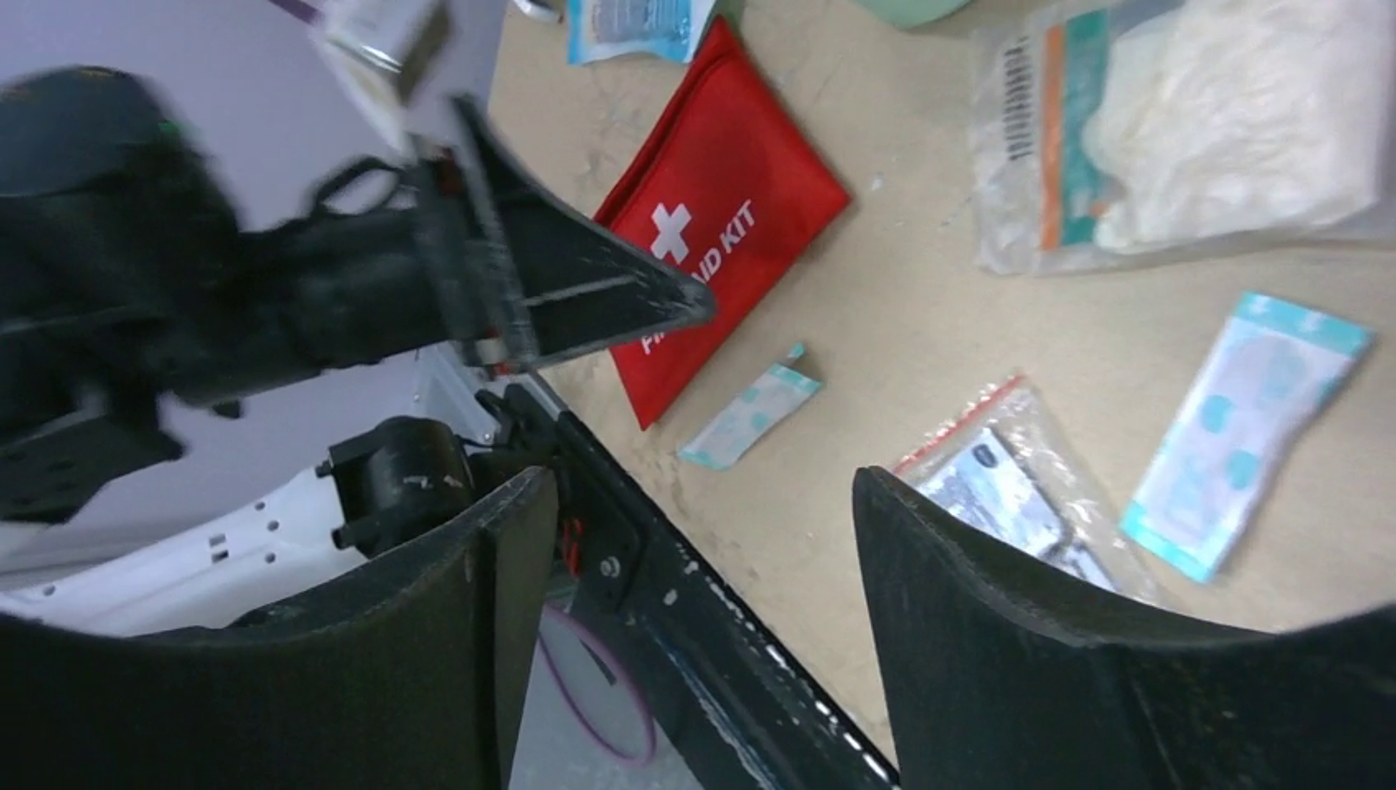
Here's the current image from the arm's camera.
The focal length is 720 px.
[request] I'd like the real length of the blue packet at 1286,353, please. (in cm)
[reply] 8.7
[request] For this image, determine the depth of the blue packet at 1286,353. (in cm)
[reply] 21.0
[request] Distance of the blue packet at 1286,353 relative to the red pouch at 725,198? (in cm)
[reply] 24.1
